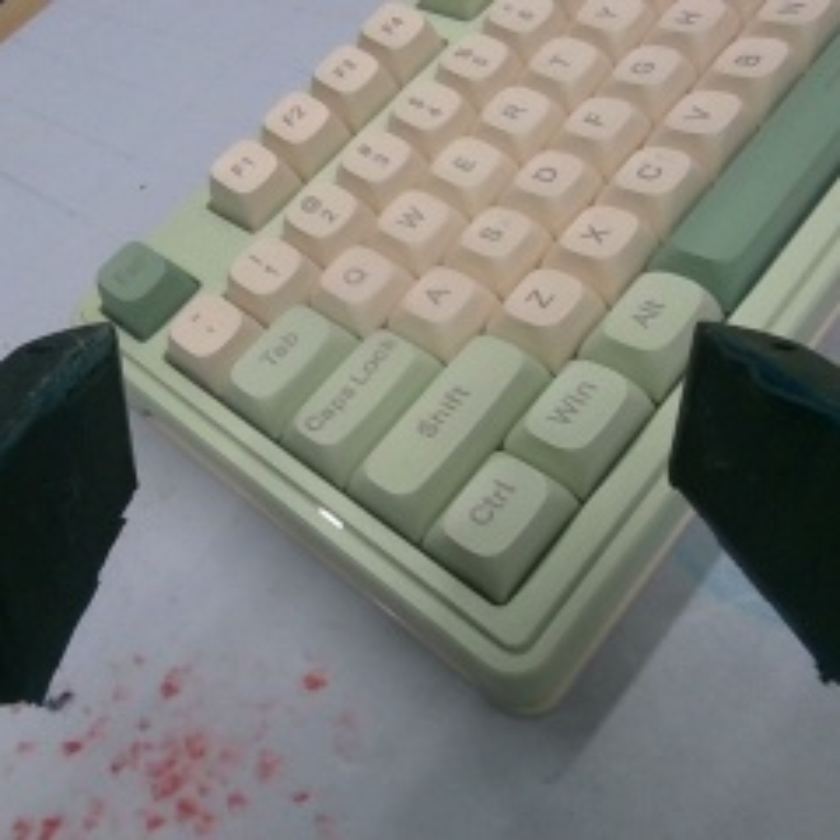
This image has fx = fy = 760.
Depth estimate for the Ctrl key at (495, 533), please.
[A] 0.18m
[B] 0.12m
[B]
